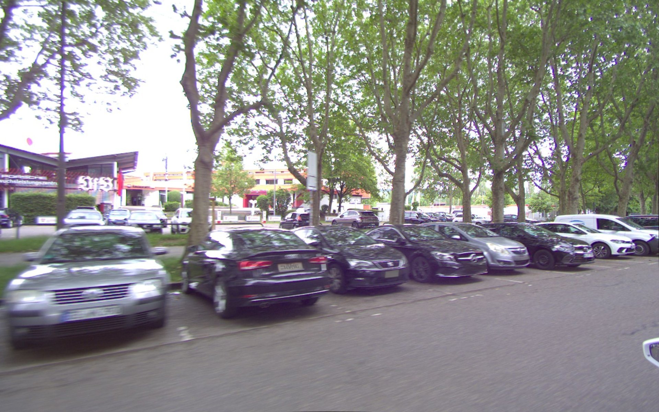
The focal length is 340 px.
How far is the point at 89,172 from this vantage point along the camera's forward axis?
32384 millimetres

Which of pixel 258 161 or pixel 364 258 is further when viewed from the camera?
pixel 258 161

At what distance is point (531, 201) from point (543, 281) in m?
72.0

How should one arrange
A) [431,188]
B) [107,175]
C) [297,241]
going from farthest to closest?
[431,188] > [107,175] > [297,241]

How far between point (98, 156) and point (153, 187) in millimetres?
21162

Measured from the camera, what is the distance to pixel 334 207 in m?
52.0

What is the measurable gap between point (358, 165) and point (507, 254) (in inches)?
1527

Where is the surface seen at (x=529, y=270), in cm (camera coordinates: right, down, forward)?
(549, 167, 943)

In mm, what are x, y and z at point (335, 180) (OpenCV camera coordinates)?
(565, -4067, 50932)

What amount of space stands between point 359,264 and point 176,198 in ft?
168

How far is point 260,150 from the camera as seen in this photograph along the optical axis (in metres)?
24.9

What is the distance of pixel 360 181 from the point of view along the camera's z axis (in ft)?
142

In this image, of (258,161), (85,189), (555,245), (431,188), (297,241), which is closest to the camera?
(297,241)

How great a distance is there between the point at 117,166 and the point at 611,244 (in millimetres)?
43270

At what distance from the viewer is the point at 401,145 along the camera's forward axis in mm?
13037

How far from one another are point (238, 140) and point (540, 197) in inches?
2659

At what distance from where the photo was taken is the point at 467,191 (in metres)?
26.2

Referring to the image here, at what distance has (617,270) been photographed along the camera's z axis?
934 cm

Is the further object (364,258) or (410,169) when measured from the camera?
(410,169)

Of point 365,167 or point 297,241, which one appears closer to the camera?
point 297,241

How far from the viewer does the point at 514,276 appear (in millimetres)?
8496

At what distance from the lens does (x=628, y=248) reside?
13.3m

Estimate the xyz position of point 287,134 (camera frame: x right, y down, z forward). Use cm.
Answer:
(-356, -565, 2674)
